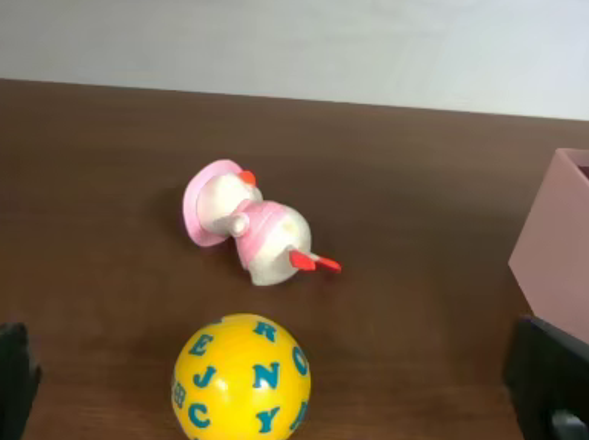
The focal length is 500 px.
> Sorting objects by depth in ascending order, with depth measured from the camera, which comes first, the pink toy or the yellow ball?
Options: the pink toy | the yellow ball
the yellow ball
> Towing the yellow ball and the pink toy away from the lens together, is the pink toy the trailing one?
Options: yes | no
no
